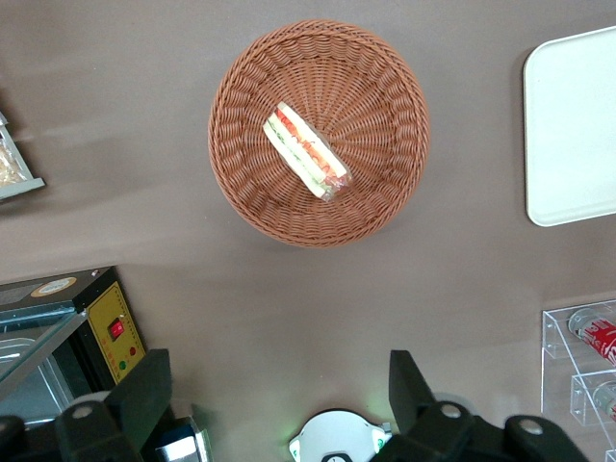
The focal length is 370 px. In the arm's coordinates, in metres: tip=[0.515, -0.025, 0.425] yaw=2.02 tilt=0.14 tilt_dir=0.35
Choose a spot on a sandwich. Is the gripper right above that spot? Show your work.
Sandwich: at (305, 152)
Spot straight below the gripper: (304, 188)
Error right in the image ≈ 0.004 m
Error up in the image ≈ 0.059 m
Image right, in the arm's axes = (cos(yaw), sin(yaw)) = (cos(2.02), sin(2.02)) = (-0.434, 0.901)
Image up, in the arm's axes = (-sin(yaw), cos(yaw)) = (-0.901, -0.434)
Move = error right × image right + error up × image up = 0.004 × (-0.434, 0.901) + 0.059 × (-0.901, -0.434) = (-0.055, -0.022) m
Target = tip + move = (0.515, -0.025) + (-0.055, -0.022) = (0.460, -0.047) m
Length of the move = √((-0.055)² + (-0.022)²) = 0.059 m
Lined up (within 0.02 m)? 0.059 ≥ 0.02, so no
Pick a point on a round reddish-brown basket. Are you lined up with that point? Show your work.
Round reddish-brown basket: at (385, 192)
Spot straight below the gripper: (304, 188)
Error right in the image ≈ 0.117 m
Error up in the image ≈ -0.003 m
Image right, in the arm's axes = (cos(yaw), sin(yaw)) = (cos(2.02), sin(2.02)) = (-0.434, 0.901)
Image up, in the arm's axes = (-sin(yaw), cos(yaw)) = (-0.901, -0.434)
Move = error right × image right + error up × image up = 0.117 × (-0.434, 0.901) + (-0.003) × (-0.901, -0.434) = (-0.048, 0.107) m
Target = tip + move = (0.515, -0.025) + (-0.048, 0.107) = (0.467, 0.082) m
Length of the move = √((-0.048)² + 0.107²) = 0.117 m
Lined up (within 0.02 m)? 0.117 ≥ 0.02, so no
